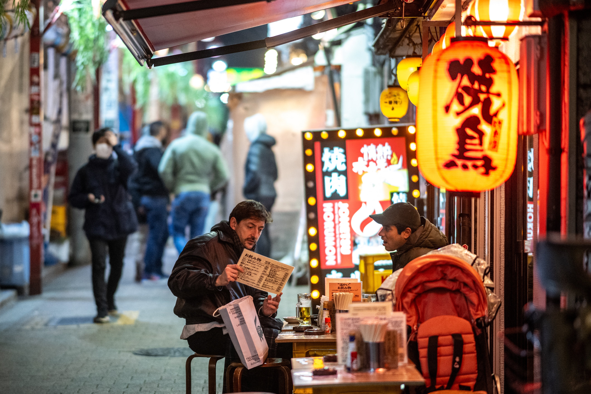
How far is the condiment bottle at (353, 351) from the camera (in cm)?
750.4
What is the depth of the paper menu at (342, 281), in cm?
1050.8
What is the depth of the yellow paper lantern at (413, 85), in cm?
1302.3
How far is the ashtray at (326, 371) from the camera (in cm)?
739.1
